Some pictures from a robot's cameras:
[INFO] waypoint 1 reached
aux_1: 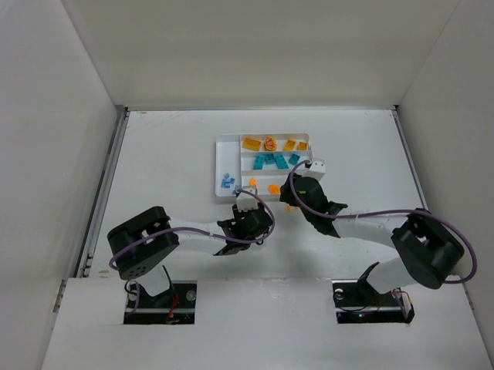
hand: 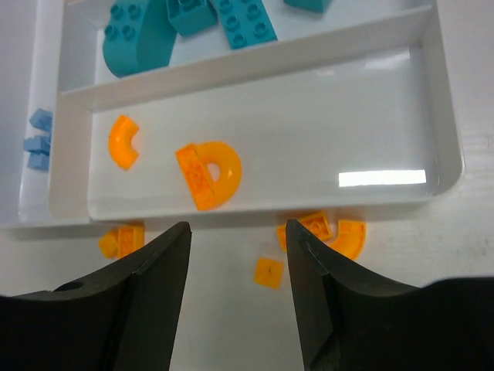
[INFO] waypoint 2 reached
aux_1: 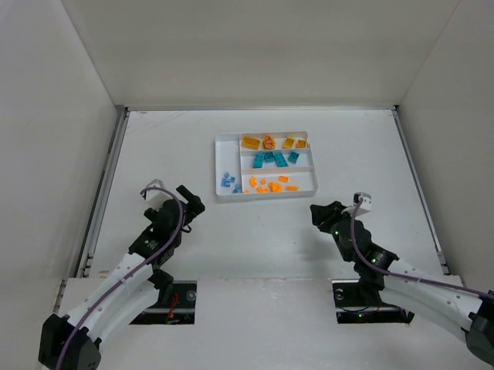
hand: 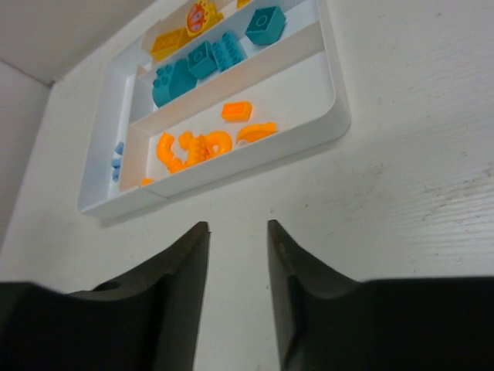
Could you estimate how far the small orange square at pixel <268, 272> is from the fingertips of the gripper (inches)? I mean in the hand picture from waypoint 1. 2.2
